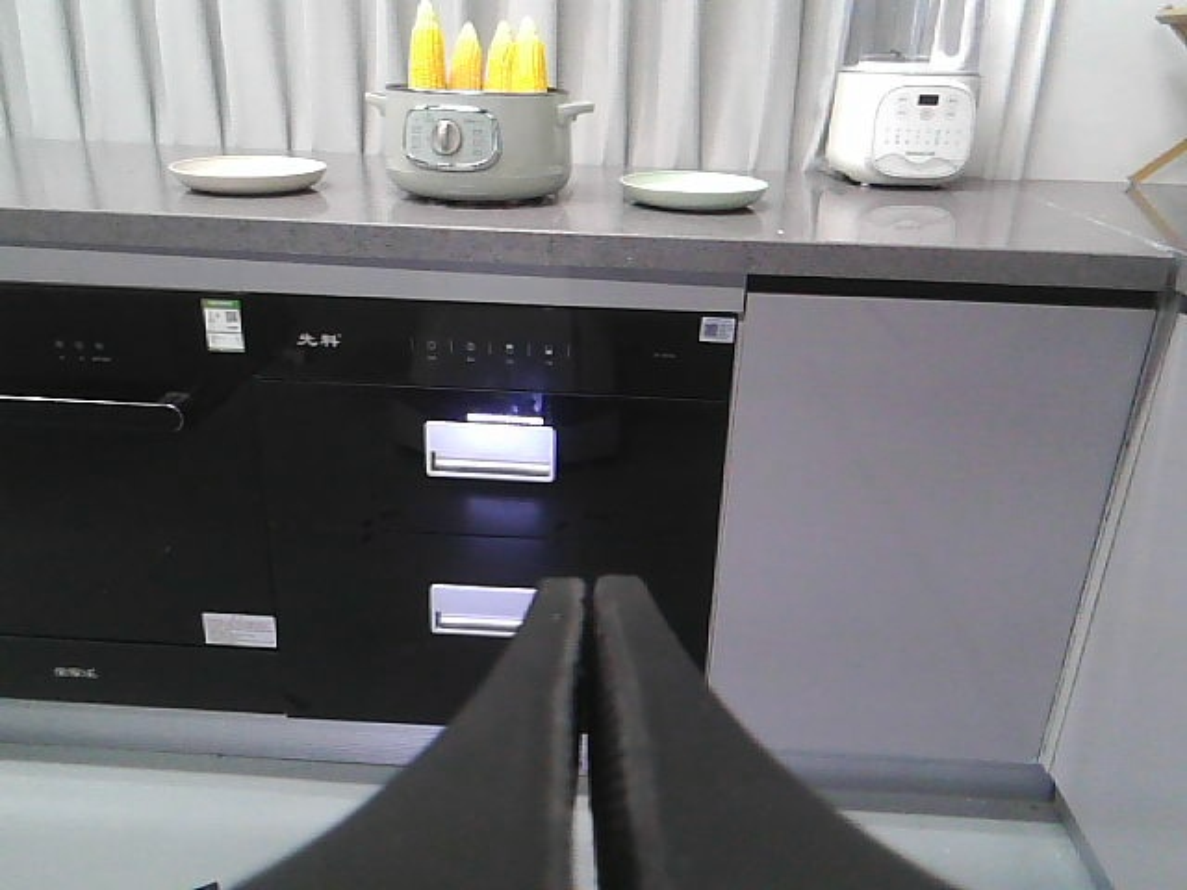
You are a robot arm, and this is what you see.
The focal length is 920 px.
Query: If the photo were mistakenly rotated 180 degrees and then flipped top-to-bottom, which side of centre would the white kitchen appliance at 904,101 be on, right or left?
(A) left
(B) right
Result: (A) left
Query: With x counting up from the image's left edge, would assigning the white kitchen appliance at 904,101's x to the corn at 427,54 by mistake give an x that is too small or too large?
(A) too small
(B) too large
Result: (B) too large
